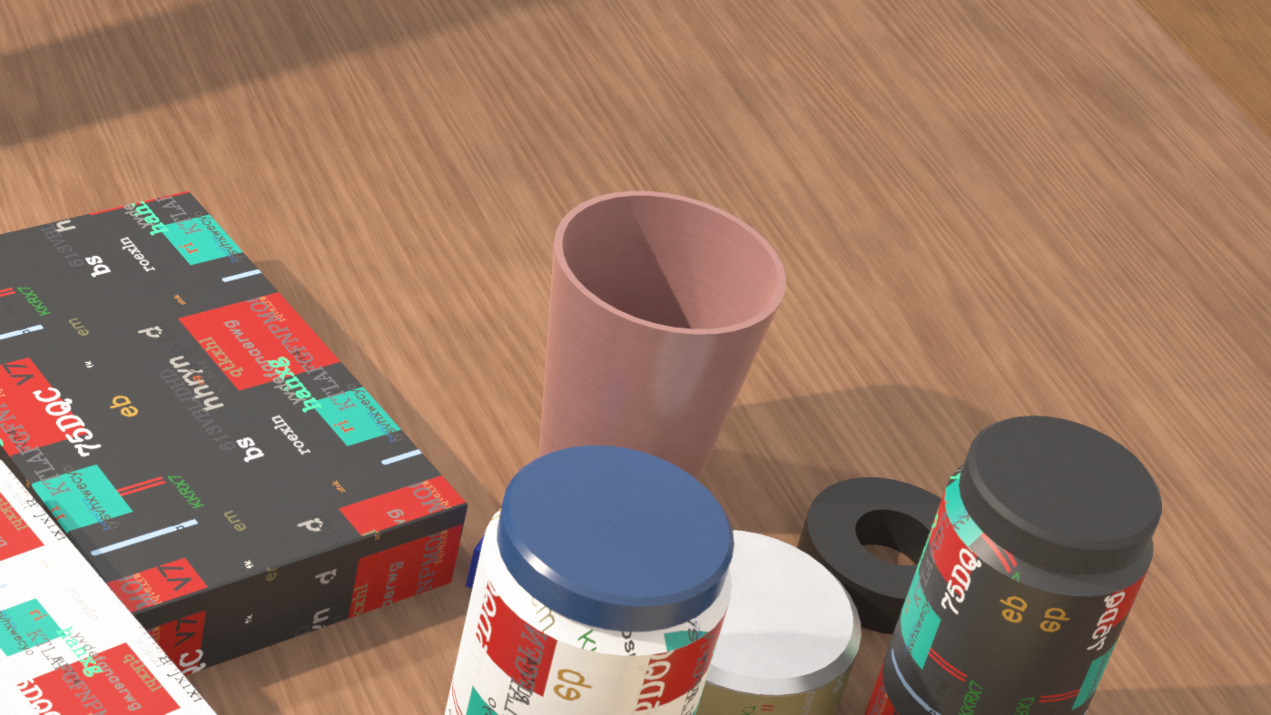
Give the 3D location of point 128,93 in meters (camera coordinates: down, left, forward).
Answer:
(-0.119, 0.230, 1.191)

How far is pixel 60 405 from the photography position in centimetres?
95.3

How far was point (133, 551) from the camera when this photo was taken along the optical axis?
902 mm

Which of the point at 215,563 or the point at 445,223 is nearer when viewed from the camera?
the point at 215,563

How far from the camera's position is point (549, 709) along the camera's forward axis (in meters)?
0.828

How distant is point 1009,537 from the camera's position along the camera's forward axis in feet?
2.800

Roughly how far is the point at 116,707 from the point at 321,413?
19.0 centimetres

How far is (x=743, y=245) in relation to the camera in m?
1.011

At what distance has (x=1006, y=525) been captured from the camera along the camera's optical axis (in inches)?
33.56

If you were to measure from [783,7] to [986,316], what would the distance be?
0.260m

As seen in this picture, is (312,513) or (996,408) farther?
(996,408)

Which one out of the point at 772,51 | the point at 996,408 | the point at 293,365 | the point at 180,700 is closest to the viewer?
the point at 180,700

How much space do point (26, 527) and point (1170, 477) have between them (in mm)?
497

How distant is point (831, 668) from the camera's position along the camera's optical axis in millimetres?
936

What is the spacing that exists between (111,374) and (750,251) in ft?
0.805

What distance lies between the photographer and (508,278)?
1139 mm

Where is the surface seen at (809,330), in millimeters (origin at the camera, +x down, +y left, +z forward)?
(-12, -76, 1153)
